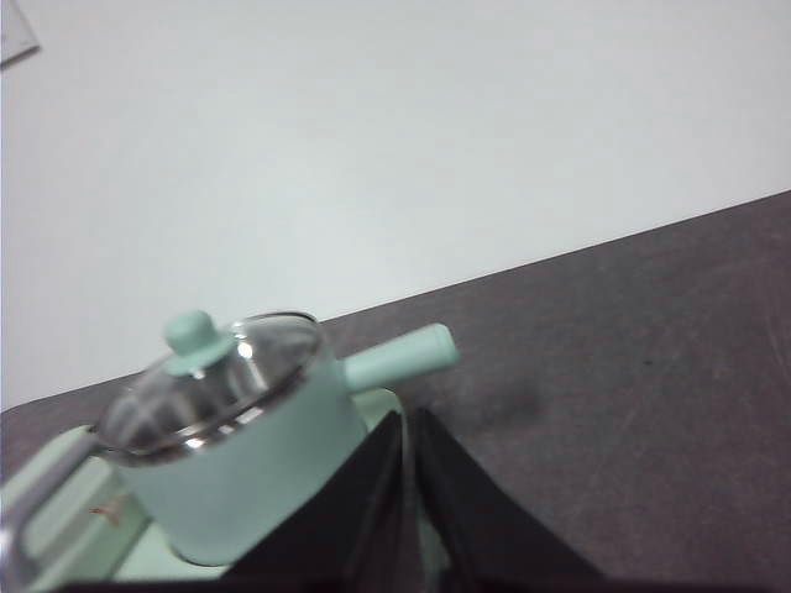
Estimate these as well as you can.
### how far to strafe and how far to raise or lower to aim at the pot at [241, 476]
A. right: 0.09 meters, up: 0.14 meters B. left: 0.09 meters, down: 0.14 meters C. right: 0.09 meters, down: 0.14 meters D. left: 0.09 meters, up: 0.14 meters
B

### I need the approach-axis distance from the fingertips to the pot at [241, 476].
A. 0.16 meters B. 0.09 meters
A

